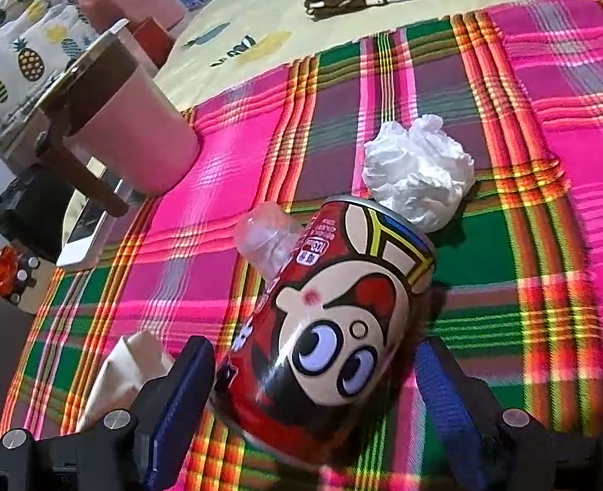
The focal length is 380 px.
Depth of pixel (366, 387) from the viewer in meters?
0.11
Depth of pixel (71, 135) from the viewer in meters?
0.23
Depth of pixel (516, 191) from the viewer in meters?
0.15
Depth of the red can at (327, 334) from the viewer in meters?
0.11
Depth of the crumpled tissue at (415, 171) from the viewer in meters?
0.14
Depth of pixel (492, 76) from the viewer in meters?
0.19
